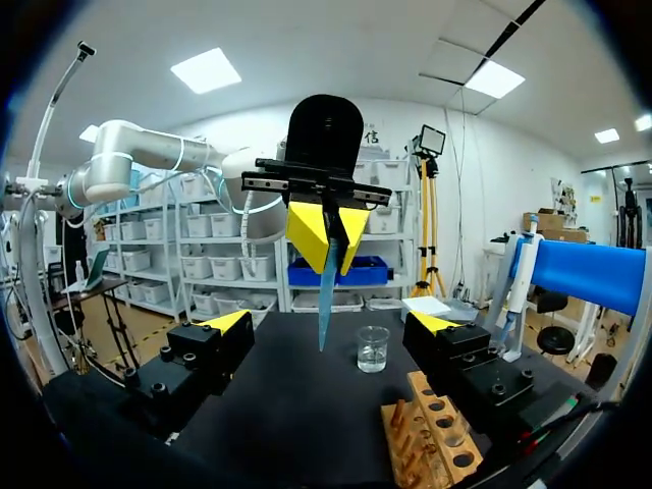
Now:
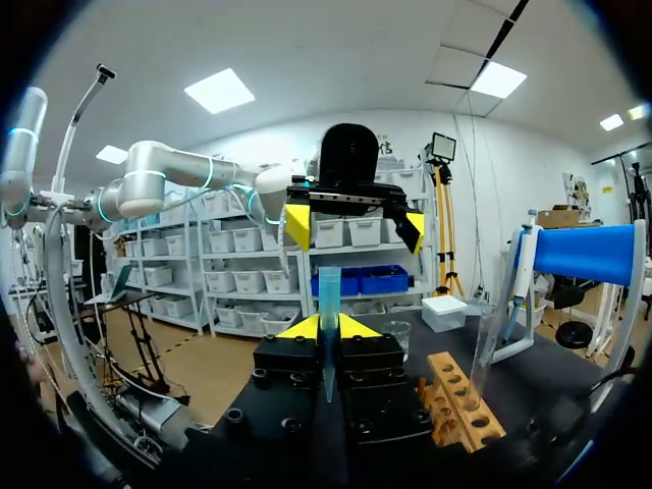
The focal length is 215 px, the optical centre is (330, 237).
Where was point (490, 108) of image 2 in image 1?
[483, 106]
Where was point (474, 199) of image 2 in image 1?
[459, 194]
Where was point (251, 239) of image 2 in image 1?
[228, 224]
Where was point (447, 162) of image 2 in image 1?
[435, 156]
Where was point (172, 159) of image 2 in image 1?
[141, 139]
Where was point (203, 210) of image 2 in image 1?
[181, 192]
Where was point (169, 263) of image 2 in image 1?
[147, 247]
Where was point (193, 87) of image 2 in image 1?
[179, 65]
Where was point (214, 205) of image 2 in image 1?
[193, 187]
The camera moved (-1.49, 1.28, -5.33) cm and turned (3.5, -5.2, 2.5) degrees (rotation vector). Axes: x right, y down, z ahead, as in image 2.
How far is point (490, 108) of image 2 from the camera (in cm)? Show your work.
Same point in image 1: (483, 106)
Lens distortion: too large to triangulate
Estimated depth ≈ 191.2 cm
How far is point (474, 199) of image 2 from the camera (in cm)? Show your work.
Same point in image 1: (459, 194)
Lens distortion: too large to triangulate
Estimated depth ≈ 219.6 cm
